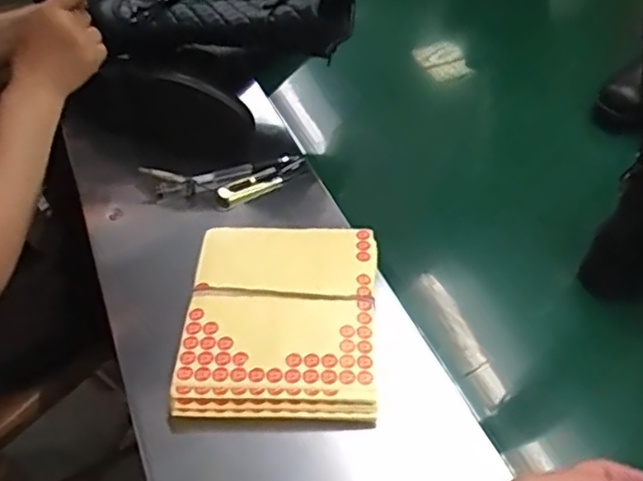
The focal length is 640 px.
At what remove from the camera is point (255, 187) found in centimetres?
67.9

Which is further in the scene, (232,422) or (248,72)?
(248,72)

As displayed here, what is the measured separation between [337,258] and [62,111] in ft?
1.112

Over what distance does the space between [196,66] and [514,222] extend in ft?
2.304

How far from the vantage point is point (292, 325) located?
520 millimetres

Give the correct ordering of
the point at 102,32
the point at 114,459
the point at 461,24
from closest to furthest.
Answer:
the point at 102,32
the point at 114,459
the point at 461,24

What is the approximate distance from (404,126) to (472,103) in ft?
0.657

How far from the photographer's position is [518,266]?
1.207 meters

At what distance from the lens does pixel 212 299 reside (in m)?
0.546

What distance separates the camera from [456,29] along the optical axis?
1.442m

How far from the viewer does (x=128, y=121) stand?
27.69 inches

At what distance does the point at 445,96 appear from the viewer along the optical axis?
175.6 cm

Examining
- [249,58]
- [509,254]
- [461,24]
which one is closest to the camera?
[249,58]

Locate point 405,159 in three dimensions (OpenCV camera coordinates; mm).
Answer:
(244, -237, 1871)

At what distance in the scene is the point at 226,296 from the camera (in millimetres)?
548

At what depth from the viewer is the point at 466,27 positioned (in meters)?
1.444

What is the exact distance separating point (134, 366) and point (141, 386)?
3.1 centimetres

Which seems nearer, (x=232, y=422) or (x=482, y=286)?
(x=232, y=422)

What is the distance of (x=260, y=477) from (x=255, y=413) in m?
0.054

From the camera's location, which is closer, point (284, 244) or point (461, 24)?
point (284, 244)

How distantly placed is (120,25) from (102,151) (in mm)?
138

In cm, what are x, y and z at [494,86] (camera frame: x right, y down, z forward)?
(43.3, -38.5, 160.7)

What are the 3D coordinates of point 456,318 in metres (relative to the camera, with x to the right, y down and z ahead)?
(0.124, 0.071, 0.588)
